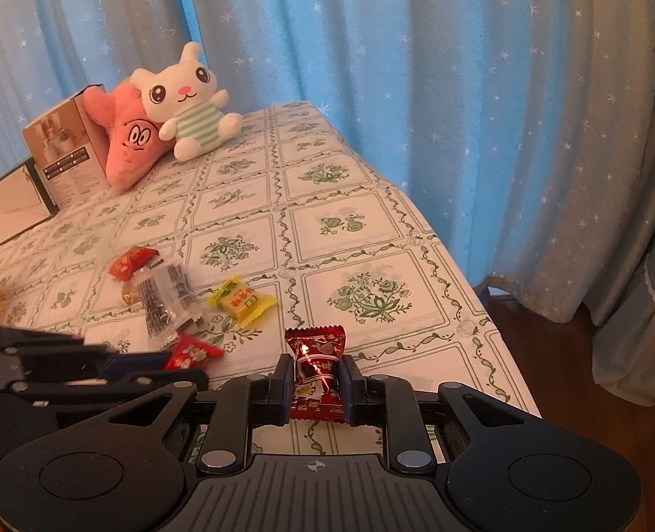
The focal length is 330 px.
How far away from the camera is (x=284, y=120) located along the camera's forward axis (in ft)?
1.77

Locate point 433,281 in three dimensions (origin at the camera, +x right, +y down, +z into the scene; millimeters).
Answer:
(74, 10, 224)

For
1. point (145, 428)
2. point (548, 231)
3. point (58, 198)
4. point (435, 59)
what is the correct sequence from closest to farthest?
point (145, 428) < point (58, 198) < point (435, 59) < point (548, 231)

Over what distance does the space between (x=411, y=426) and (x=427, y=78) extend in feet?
2.38

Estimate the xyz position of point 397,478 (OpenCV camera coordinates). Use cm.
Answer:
(1.3, 3.8, 5.0)

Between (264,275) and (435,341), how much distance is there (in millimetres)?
138

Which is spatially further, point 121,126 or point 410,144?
point 410,144

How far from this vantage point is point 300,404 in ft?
0.41

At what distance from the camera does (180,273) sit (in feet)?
0.82

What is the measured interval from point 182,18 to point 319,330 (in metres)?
0.69

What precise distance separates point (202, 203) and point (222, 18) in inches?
17.49

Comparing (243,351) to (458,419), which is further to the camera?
(243,351)

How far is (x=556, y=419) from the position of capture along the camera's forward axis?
2.502 ft

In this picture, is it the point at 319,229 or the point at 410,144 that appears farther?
the point at 410,144

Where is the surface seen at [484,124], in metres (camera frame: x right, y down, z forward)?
(0.362, -0.329, 0.661)

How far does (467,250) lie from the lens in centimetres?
91.2

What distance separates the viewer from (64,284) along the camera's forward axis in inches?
11.64

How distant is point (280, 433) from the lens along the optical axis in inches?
6.36

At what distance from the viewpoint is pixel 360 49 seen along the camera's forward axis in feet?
1.95

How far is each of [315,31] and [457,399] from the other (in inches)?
28.54

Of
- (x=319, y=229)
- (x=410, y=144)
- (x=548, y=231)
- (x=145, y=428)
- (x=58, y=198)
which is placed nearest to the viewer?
(x=145, y=428)

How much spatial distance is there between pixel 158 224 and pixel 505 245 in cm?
97.6

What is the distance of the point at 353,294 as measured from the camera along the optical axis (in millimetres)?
227
